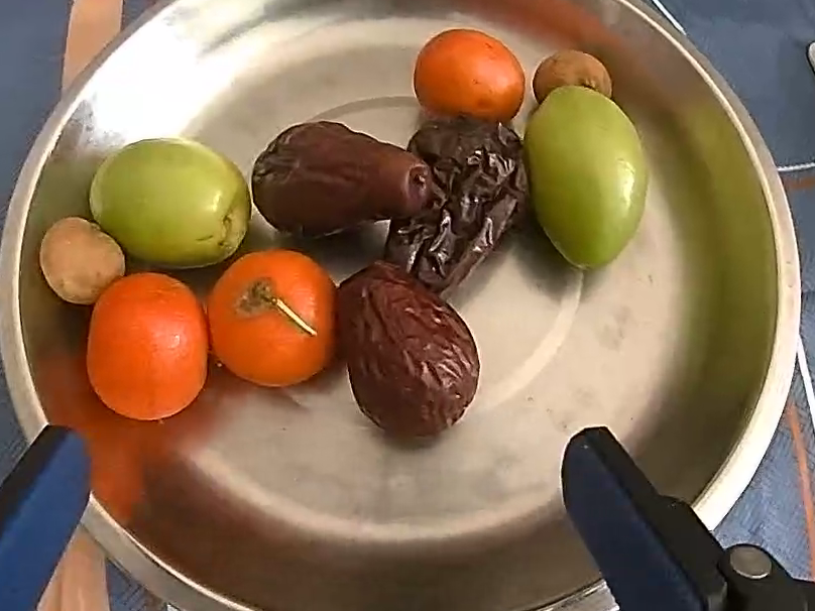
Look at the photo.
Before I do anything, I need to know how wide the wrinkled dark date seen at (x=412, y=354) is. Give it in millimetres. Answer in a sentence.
To fit around the wrinkled dark date seen at (x=412, y=354), the fingers should spread 31 millimetres.

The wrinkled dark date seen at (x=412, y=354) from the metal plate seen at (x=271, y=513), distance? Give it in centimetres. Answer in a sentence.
The real-world distance between the wrinkled dark date seen at (x=412, y=354) and the metal plate seen at (x=271, y=513) is approximately 6.0 centimetres.

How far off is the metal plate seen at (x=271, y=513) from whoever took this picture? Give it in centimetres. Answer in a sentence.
The metal plate seen at (x=271, y=513) lies at roughly 15.7 centimetres from the camera.

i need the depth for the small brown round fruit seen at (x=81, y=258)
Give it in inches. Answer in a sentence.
The z-distance from the camera to the small brown round fruit seen at (x=81, y=258) is 6.5 inches.

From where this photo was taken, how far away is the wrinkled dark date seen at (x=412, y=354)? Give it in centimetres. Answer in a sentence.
In camera coordinates, the wrinkled dark date seen at (x=412, y=354) has a depth of 14.1 centimetres.

